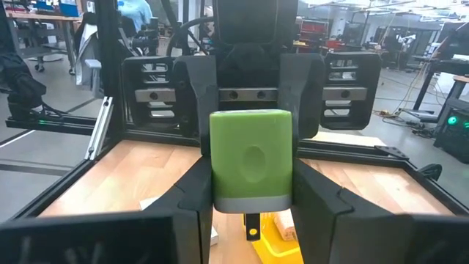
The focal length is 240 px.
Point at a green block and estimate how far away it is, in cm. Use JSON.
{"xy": [251, 138], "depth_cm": 8.1}
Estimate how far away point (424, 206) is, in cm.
46.2
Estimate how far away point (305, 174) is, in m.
0.09
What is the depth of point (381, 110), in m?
3.92
